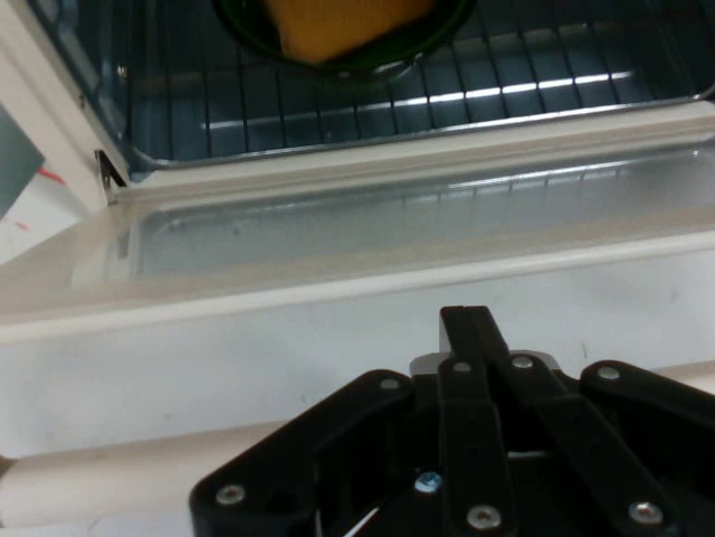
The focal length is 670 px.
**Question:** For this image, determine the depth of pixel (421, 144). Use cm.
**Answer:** 40.2 cm.

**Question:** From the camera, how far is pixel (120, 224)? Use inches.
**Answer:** 15.4 in.

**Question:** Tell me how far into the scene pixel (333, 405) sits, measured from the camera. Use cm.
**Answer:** 13.3 cm.

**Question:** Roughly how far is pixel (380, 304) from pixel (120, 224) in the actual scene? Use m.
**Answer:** 0.157 m.

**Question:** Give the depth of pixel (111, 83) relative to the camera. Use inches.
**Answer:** 15.4 in.

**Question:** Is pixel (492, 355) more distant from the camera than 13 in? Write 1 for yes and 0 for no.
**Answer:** 0

